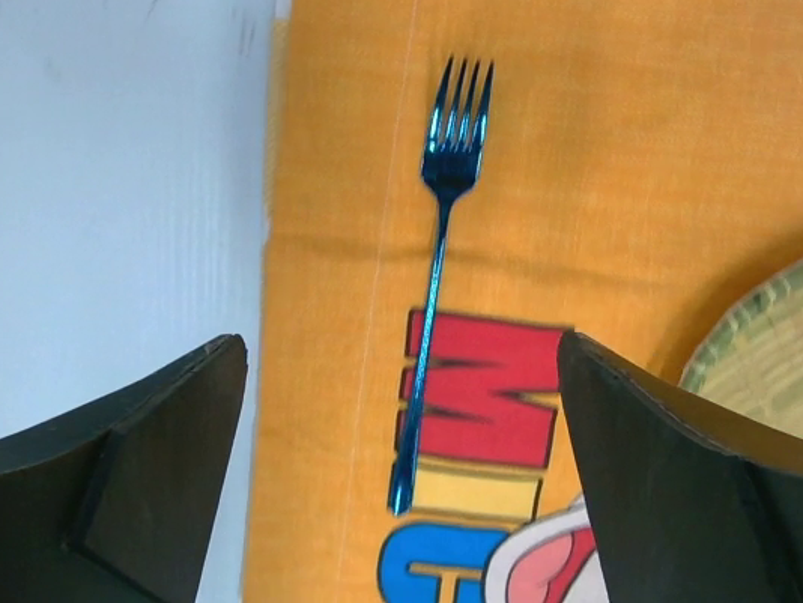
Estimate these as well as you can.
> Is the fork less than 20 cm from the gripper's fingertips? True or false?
true
